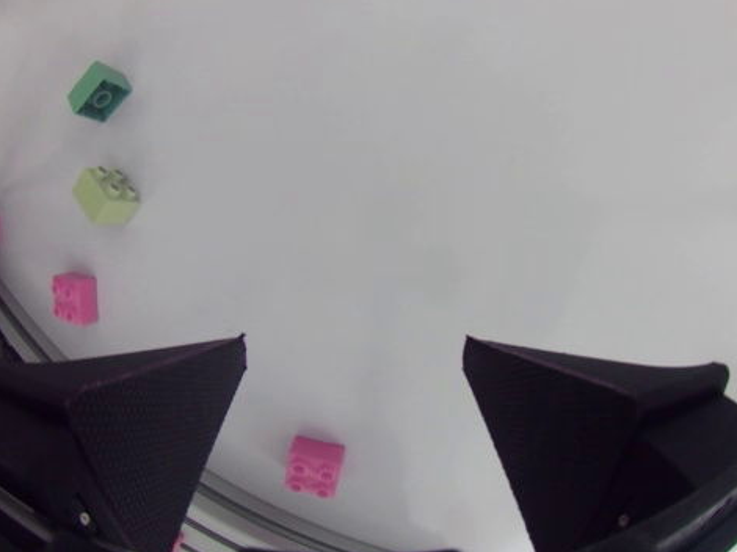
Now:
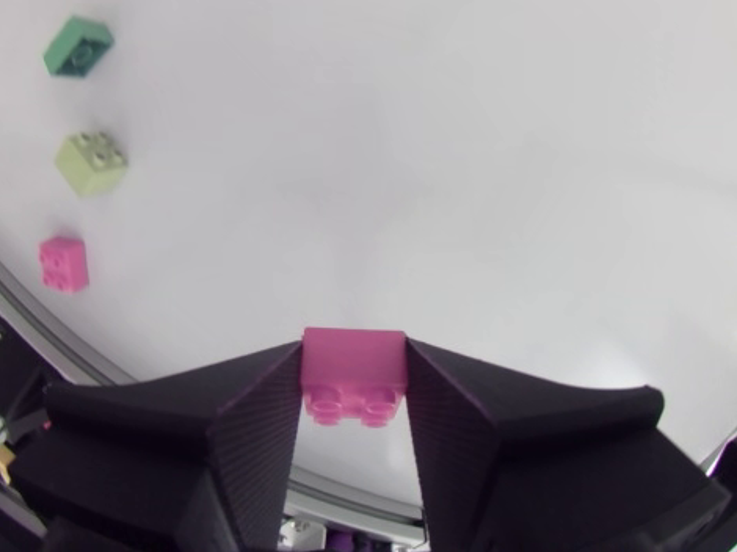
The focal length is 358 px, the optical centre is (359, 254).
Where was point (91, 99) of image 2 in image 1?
[110, 141]
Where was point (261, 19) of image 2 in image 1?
[263, 65]
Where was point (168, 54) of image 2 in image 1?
[181, 99]
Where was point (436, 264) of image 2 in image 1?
[442, 286]
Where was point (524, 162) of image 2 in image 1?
[518, 175]
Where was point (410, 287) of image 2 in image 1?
[417, 313]
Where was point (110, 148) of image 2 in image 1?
[124, 183]
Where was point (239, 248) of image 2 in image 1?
[244, 280]
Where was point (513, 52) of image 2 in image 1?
[493, 74]
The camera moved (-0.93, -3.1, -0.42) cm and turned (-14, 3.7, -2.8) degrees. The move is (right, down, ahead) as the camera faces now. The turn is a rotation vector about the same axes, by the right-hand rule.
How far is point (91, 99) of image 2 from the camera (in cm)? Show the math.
In image 1: (110, 141)
Lens distortion: too large to triangulate
Estimated depth ≈ 15.4 cm
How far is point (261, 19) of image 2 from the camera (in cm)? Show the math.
In image 1: (263, 65)
Lens distortion: too large to triangulate
Estimated depth ≈ 14.4 cm
